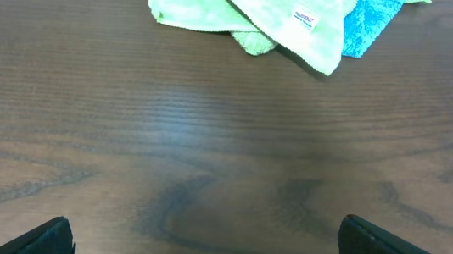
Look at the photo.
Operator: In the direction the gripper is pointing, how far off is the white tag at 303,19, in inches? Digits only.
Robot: 6.4
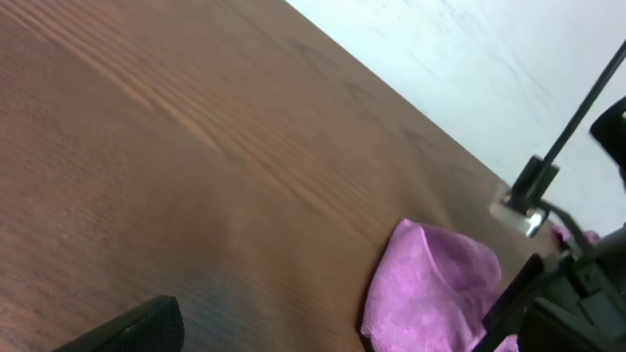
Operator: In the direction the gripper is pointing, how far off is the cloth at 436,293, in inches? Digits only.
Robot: 6.7
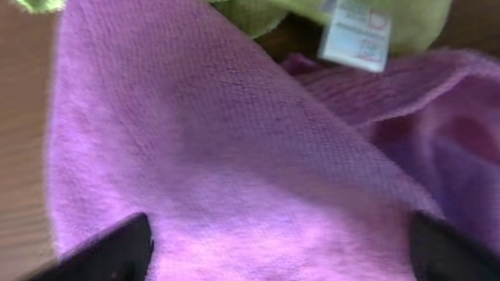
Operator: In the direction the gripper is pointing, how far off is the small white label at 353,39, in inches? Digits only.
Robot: 1.2
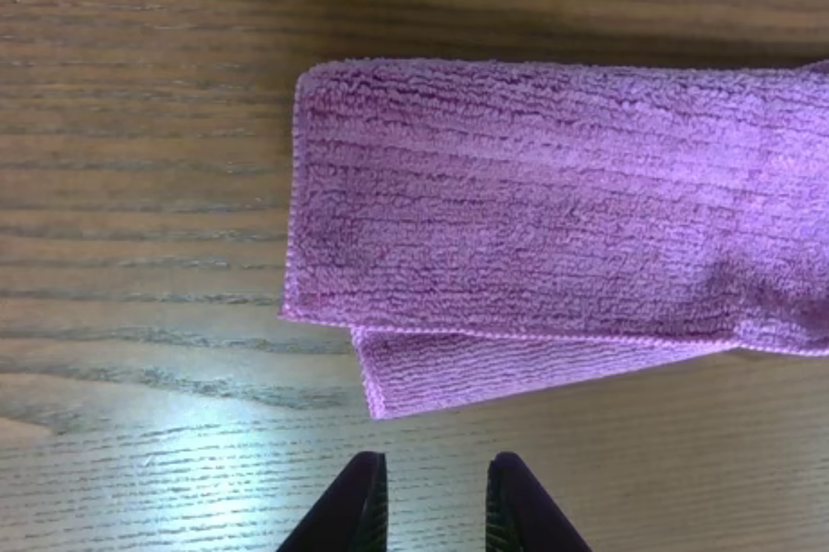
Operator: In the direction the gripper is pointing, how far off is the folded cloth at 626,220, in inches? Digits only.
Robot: 4.2
